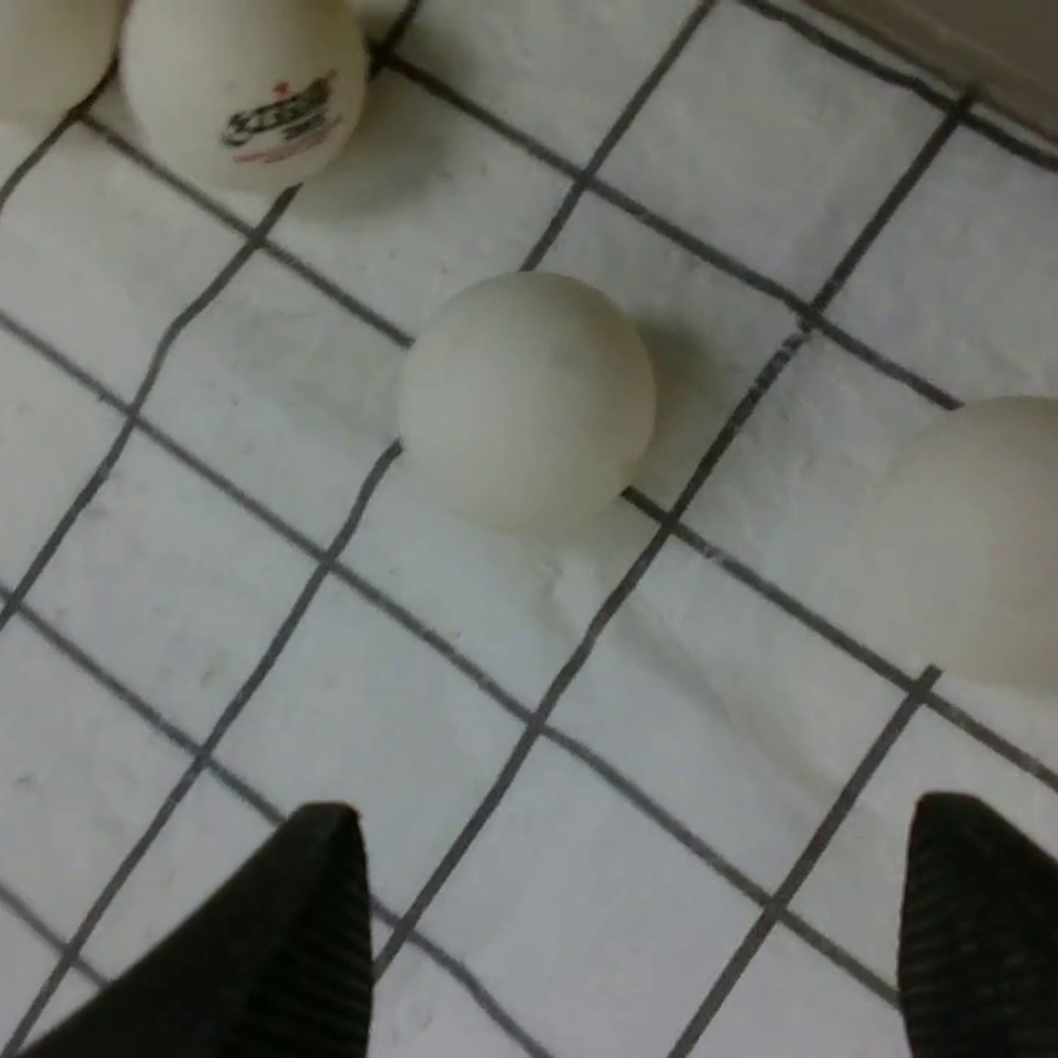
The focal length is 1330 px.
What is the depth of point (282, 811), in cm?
22.9
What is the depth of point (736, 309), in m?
0.223
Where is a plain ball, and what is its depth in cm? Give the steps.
Position in the image: (528, 376)
Opposite edges: (516, 530), (538, 274)
Size in pixels = √((538 − 516)² + (530 − 274)²) = 257 px
Physical size ≈ 3.9 cm
Depth = focal length × physical size / size in pixels = 1330 × 3.9 / 257 = 20.2 cm
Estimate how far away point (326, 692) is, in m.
0.232
